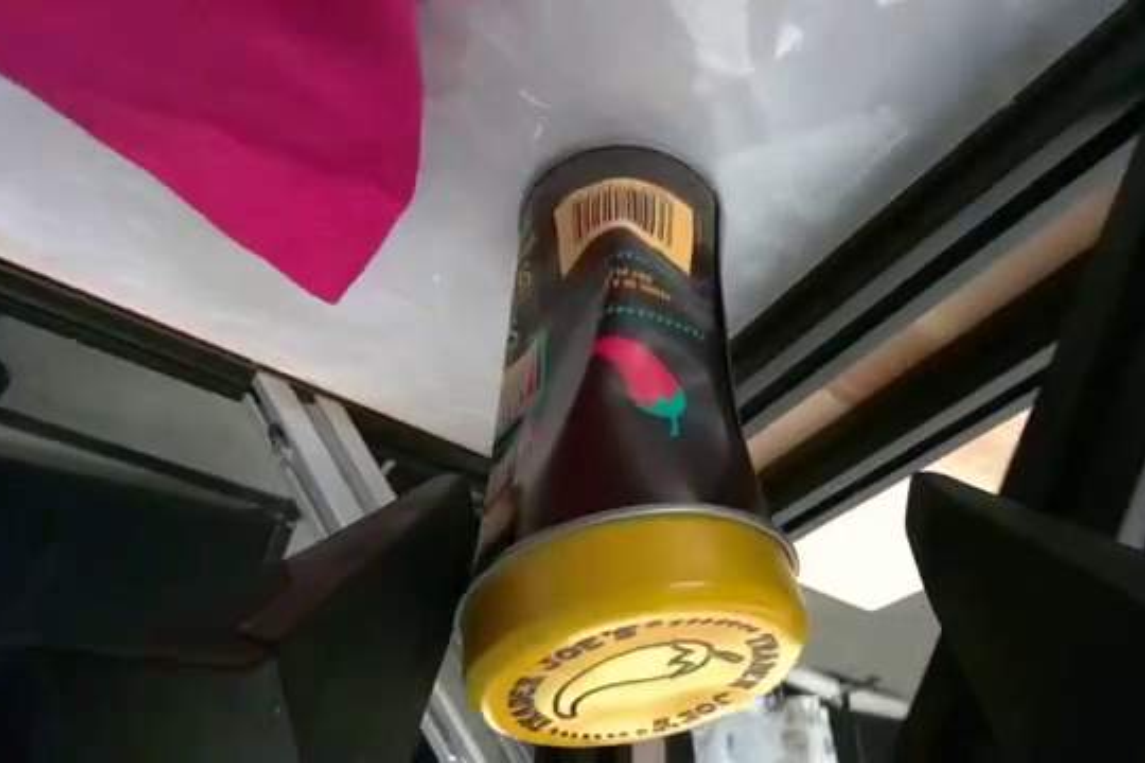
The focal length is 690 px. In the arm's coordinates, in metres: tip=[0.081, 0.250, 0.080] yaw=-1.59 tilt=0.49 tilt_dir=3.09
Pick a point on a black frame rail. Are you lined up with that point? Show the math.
Black frame rail: at (946, 386)
Going straight down, the gripper lands at: (694, 501)
Offset right in the image ≈ 0.082 m
Offset up in the image ≈ -0.058 m (as if seen from straight overhead; perspective puts the point's pixel above the landing spot)
Image right, in the arm's axes = (cos(yaw), sin(yaw)) = (cos(-1.59), sin(-1.59)) = (-0.019, -1.000)
Image up, in the arm's axes = (-sin(yaw), cos(yaw)) = (1.000, -0.019)
Move = offset right × image right + offset up × image up = 0.082 × (-0.019, -1.000) + (-0.058) × (1.000, -0.019) = (-0.060, -0.081) m
Target = tip + move = (0.081, 0.250) + (-0.060, -0.081) = (0.021, 0.169) m
Distance to move = √((-0.060)² + (-0.081)²) = 0.101 m
Lined up (within 0.02 m)? 0.101 ≥ 0.02, so no
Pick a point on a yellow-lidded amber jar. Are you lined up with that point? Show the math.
Yellow-lidded amber jar: at (620, 448)
Going straight down, the gripper lands at: (694, 501)
Offset right in the image ≈ -0.011 m
Offset up in the image ≈ 0.015 m
Image right, in the arm's axes = (cos(yaw), sin(yaw)) = (cos(-1.59), sin(-1.59)) = (-0.019, -1.000)
Image up, in the arm's axes = (-sin(yaw), cos(yaw)) = (1.000, -0.019)
Move = offset right × image right + offset up × image up = -0.011 × (-0.019, -1.000) + 0.015 × (1.000, -0.019) = (0.015, 0.011) m
Target = tip + move = (0.081, 0.250) + (0.015, 0.011) = (0.096, 0.261) m
Distance to move = √(0.015² + 0.011²) = 0.019 m
Lined up (within 0.02 m)? 0.019 < 0.02, so yes
